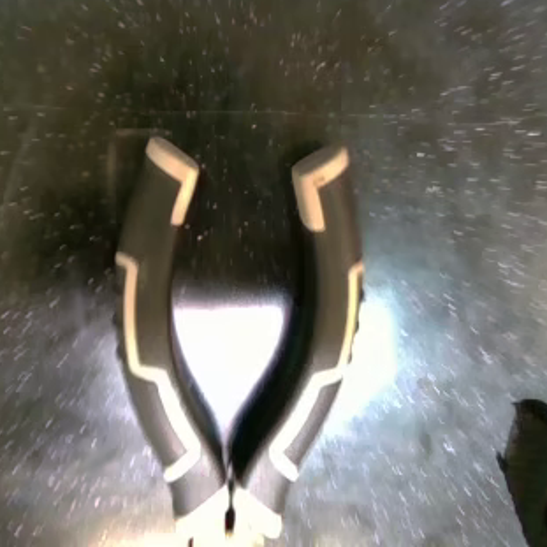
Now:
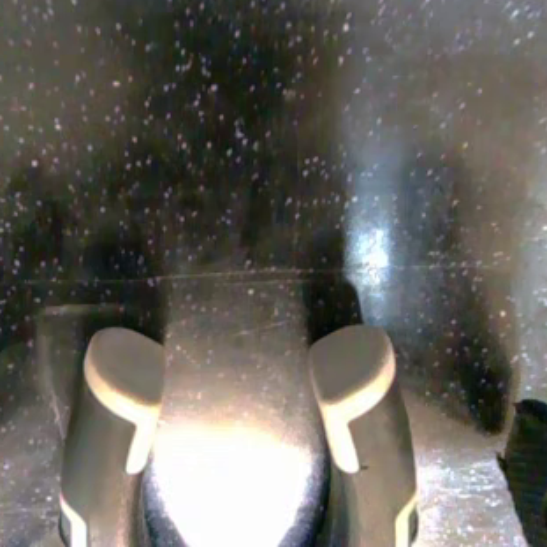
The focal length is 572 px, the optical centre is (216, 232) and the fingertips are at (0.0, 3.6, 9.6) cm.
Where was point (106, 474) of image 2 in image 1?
[157, 224]
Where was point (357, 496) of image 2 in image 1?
[323, 252]
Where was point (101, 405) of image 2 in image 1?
[157, 168]
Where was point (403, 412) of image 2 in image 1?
[352, 196]
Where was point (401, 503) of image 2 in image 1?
[352, 263]
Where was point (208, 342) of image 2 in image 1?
[224, 162]
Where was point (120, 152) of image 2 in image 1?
[177, 21]
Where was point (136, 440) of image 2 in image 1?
[180, 196]
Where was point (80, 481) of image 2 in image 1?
[137, 231]
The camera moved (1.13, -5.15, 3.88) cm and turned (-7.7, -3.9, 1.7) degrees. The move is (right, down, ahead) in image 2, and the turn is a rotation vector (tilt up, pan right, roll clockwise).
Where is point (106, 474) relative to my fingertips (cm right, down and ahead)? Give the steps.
Same point in image 1: (157, 224)
Lens distortion: small
Without the rotation = (157, 224) rotated by (7.7, 3.9, -1.7) degrees = (194, 148)
Shift in y = 148 - 474 = -326 px
Pixels from centre = 148 - 232 = -84 px
Depth = (focal length * move down - pixels from centre * move ahead) / shift = (572 * (-5.15) - (-84) * 3.88) / (-326) = (-2945.8 - (-325.92)) / (-326) = -2619.88 / (-326) = 8.0 cm
Right of the camera = (x - centre x) * depth / focal length = (106 - 216) * 8.0 / 572 = -1.5 cm
Down from the camera = (y - centre y) * depth / focal length = (474 - 232) * 8.0 / 572 = 3.4 cm
Offset = (right, down, depth) - fingertips = (-1.5, 3.4, 8.0) - (0.0, 3.6, 9.6) = (-1.5, -0.2, -1.6) cm
Between the fingers? yes
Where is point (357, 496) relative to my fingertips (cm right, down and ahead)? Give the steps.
Same point in image 1: (323, 252)
Lens distortion: small
Without the rotation = (323, 252) rotated by (7.7, 3.9, -1.7) degrees = (364, 171)
Shift in y = 171 - 496 = -325 px
Pixels from centre = 171 - 232 = -61 px
Depth = (focal length * move down - pixels from centre * move ahead) / shift = (572 * (-5.15) - (-61) * 3.88) / (-325) = (-2945.8 - (-236.68)) / (-325) = -2709.12 / (-325) = 8.3 cm
Right of the camera = (x - centre x) * depth / focal length = (357 - 216) * 8.3 / 572 = 2.0 cm
Down from the camera = (y - centre y) * depth / focal length = (496 - 232) * 8.3 / 572 = 3.8 cm
Offset = (right, down, depth) - fingertips = (2.0, 3.8, 8.3) - (0.0, 3.6, 9.6) = (2.0, 0.2, -1.3) cm
Between the fingers? maybe
